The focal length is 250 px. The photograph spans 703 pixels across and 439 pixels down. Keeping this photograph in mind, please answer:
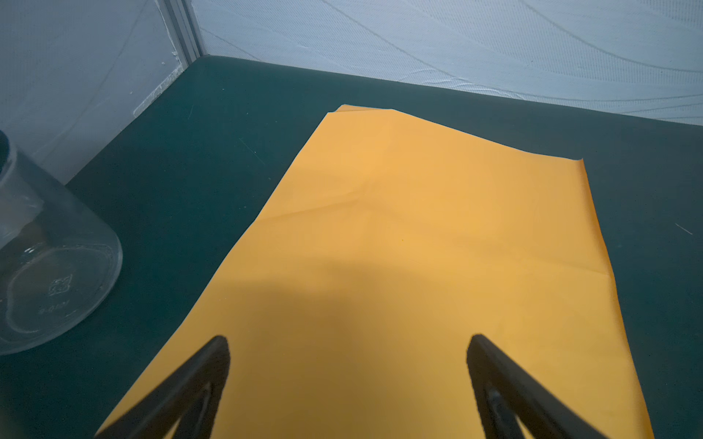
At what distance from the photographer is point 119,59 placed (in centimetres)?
27.4

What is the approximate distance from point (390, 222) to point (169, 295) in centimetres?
17.2

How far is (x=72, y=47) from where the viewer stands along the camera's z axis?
0.231 metres

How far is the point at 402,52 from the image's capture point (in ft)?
1.146

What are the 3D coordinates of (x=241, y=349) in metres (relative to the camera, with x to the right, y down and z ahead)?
(-0.065, 0.080, 0.152)

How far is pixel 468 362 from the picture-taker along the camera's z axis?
3.68 inches

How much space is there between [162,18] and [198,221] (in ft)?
0.975

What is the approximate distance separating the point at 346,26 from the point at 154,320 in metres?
0.372

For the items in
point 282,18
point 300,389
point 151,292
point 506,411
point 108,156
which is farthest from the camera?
point 282,18

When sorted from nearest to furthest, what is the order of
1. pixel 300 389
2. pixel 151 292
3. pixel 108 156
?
pixel 300 389
pixel 151 292
pixel 108 156

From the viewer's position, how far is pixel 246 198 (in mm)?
221

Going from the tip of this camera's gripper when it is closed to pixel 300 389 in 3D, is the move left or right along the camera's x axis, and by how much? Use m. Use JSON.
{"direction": "left", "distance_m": 0.026}

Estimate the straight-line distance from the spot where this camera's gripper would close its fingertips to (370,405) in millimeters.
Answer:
71

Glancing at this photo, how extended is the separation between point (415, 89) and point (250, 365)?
0.365m

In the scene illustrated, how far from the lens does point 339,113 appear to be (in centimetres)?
30.8

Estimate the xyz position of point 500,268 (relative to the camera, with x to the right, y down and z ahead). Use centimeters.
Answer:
(12.1, 4.2, 19.3)

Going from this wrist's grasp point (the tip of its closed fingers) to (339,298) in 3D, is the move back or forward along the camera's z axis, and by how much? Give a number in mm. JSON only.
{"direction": "forward", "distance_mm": 80}

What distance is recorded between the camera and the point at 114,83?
272 millimetres

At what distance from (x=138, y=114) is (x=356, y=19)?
11.58 inches

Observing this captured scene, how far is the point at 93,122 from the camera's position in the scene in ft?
0.831

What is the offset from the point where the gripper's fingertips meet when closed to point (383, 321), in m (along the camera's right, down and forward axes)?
(0.026, 0.019, 0.072)

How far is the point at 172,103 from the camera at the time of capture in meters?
0.303

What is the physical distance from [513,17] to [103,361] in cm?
49.0

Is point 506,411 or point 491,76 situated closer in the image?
point 506,411

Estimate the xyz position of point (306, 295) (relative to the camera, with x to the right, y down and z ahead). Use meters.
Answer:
(-0.029, 0.055, 0.174)

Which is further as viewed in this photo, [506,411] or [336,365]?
[336,365]

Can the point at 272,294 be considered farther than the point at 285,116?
No
